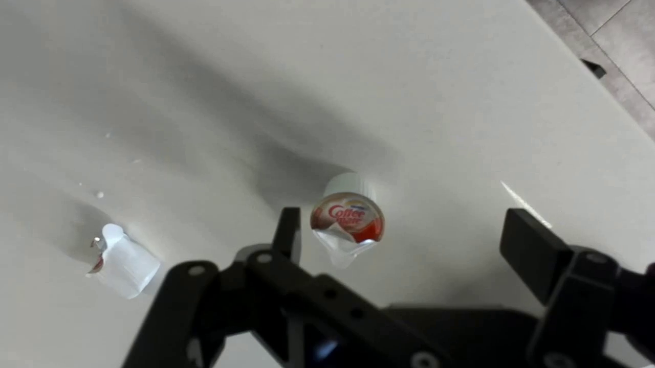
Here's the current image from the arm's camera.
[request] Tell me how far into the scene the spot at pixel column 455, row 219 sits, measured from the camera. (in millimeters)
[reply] 209 mm.
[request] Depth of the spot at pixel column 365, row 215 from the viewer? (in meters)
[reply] 0.175 m.
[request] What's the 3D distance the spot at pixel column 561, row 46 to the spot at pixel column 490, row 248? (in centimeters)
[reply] 11.2 cm.
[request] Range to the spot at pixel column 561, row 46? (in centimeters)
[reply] 16.4 cm.
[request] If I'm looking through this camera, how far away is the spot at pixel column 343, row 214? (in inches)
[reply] 6.9 in.
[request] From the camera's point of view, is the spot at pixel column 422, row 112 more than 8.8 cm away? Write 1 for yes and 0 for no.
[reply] 1
